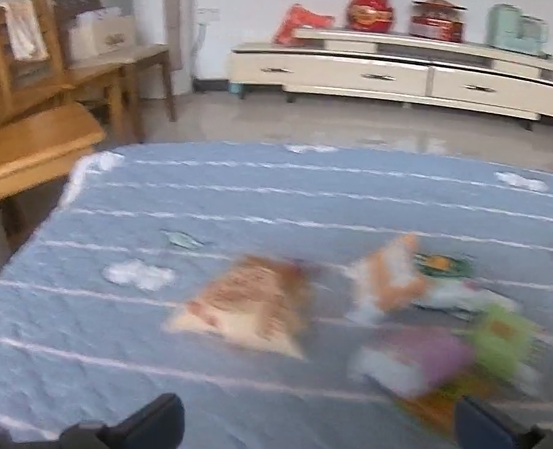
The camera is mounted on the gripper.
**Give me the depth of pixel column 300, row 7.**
approx. 242.7 cm

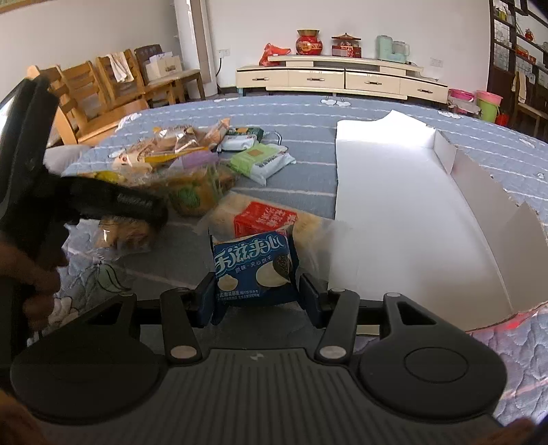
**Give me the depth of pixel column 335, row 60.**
approx. 192.1 cm

